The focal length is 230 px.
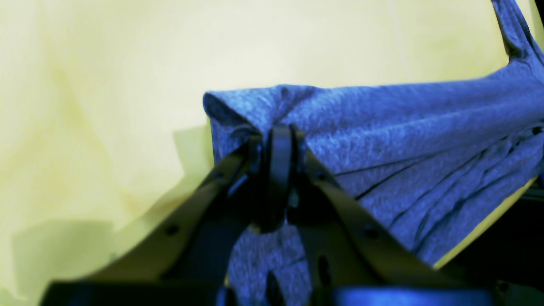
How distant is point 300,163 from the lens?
0.313ft

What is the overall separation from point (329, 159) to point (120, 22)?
0.508 feet

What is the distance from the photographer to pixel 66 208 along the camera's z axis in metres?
0.13

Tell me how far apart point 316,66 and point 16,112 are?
19.3 cm

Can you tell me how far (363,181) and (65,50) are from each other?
0.22 m

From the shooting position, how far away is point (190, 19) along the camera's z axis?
0.15m

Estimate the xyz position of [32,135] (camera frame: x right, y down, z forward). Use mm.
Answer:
(-129, -11, 120)

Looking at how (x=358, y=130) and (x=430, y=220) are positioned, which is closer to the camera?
(x=358, y=130)

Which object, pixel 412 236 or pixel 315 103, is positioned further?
pixel 412 236

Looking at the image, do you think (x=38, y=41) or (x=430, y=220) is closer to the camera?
(x=38, y=41)

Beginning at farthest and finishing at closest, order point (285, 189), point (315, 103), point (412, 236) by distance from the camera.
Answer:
point (412, 236) → point (315, 103) → point (285, 189)

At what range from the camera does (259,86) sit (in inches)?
6.80

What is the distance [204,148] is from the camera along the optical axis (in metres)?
0.16

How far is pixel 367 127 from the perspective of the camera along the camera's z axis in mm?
173

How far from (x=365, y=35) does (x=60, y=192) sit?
25.8cm

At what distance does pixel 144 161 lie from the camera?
0.467 ft

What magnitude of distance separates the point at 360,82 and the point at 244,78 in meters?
0.11

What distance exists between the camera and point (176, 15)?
5.87 inches

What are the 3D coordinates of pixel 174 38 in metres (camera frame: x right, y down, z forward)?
(-0.066, -0.076, 0.149)

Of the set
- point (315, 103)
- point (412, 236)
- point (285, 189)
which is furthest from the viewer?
point (412, 236)

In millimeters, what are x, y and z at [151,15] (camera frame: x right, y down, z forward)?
(-78, -88, 143)

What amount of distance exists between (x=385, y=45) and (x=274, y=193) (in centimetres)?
20.9

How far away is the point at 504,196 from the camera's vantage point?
28.6 cm
